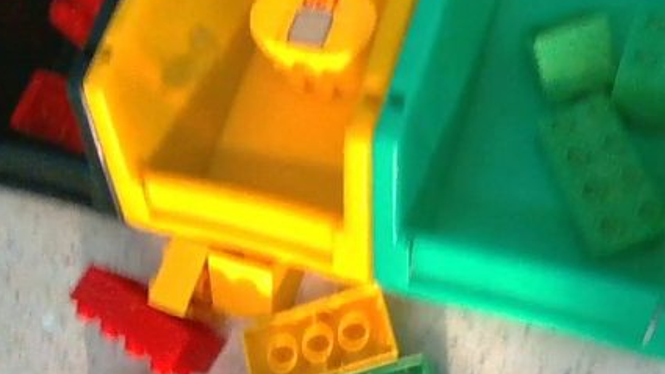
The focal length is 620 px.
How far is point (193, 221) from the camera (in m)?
0.264
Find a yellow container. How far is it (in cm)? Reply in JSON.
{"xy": [233, 155], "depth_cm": 30.4}
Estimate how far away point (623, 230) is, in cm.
24.5
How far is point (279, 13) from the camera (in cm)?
28.3
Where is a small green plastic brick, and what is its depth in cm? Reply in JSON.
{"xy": [618, 210], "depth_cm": 24.7}
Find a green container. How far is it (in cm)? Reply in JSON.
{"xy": [462, 53], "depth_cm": 25.3}
